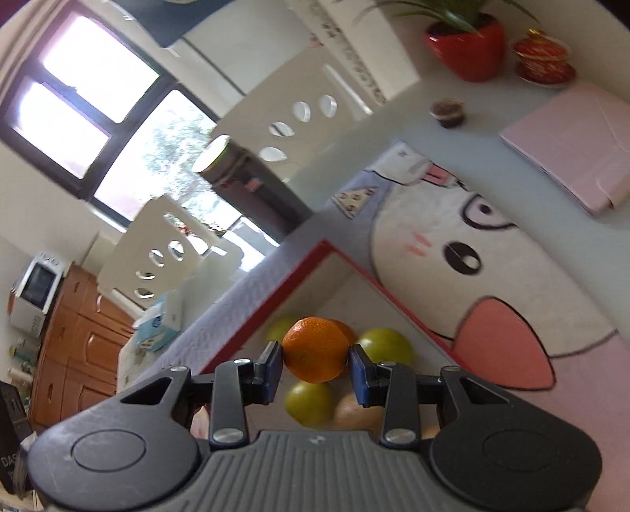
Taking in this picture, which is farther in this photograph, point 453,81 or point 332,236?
point 453,81

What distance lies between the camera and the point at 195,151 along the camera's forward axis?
1637 millimetres

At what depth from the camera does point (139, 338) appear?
0.559 m

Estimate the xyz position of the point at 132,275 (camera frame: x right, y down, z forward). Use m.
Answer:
(-0.497, -0.009, 0.689)

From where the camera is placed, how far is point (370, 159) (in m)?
0.445

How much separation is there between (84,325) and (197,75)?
156.4cm

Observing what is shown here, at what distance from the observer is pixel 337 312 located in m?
0.319

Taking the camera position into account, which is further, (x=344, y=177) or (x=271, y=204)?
(x=344, y=177)

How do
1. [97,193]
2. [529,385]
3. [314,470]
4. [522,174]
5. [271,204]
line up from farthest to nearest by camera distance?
[97,193]
[271,204]
[522,174]
[529,385]
[314,470]

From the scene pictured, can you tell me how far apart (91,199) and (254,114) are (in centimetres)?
163.0

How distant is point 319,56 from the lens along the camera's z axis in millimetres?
522

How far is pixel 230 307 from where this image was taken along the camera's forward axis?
42.4 centimetres

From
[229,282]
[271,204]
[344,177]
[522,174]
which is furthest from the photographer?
[229,282]

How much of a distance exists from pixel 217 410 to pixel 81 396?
1614 mm

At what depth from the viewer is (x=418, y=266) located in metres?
0.284

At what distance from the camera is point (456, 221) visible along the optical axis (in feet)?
0.891

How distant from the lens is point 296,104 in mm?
571

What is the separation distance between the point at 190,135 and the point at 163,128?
0.184 meters

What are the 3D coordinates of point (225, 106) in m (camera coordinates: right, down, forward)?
(-0.528, -1.010, 1.451)

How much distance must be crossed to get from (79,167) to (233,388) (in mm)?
2056

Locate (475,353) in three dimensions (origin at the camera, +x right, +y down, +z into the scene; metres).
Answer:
(0.131, 0.061, 0.211)

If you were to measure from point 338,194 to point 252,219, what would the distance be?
0.417 ft
